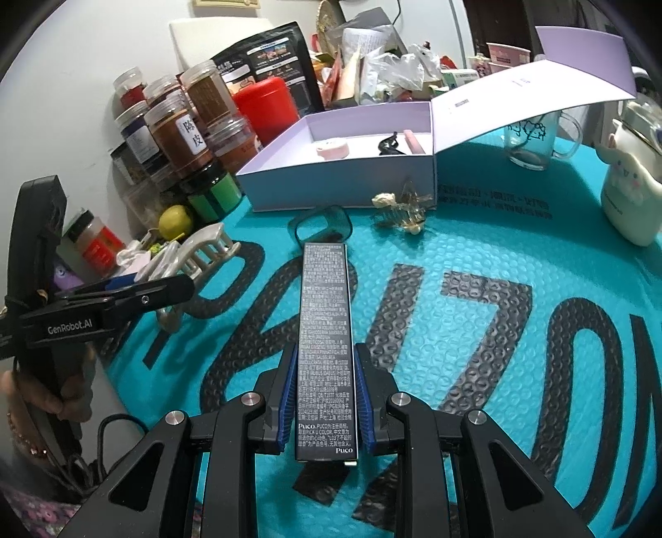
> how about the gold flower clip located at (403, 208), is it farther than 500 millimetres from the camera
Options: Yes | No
No
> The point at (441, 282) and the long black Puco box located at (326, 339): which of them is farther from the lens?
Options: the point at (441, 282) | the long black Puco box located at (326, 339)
the point at (441, 282)
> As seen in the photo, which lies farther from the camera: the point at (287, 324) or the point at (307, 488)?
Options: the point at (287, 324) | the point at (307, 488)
the point at (287, 324)
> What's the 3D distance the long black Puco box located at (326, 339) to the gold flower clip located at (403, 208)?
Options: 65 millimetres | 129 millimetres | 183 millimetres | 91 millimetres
129 millimetres
